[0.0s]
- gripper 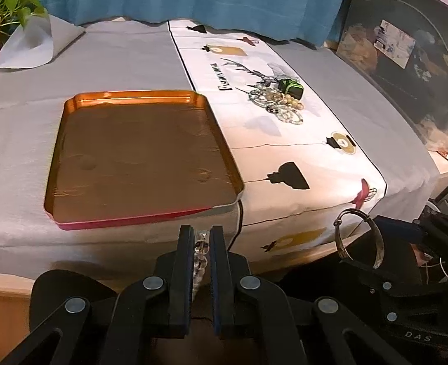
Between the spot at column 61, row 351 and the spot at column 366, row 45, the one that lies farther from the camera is the spot at column 366, row 45.
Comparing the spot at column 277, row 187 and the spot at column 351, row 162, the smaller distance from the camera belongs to the spot at column 277, row 187.
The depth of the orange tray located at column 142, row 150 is 349 millimeters.
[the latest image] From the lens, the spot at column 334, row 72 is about 732 millimeters away.
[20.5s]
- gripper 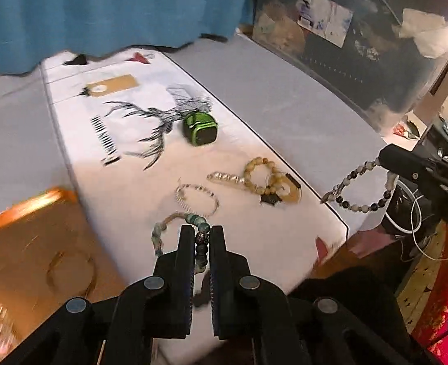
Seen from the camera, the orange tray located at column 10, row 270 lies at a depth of 219 millimeters.
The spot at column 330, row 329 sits 56 millimeters from the camera.
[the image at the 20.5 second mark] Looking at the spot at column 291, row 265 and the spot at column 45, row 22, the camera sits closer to the spot at column 291, row 265.
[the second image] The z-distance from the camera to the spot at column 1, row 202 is 265 millimeters.
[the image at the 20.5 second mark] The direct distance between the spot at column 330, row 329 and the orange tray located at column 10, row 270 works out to 342 millimeters.
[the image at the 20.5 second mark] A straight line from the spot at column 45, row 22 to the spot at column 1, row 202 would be 443 millimeters long.
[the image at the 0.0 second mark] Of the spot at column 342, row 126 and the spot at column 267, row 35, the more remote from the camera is the spot at column 267, row 35.
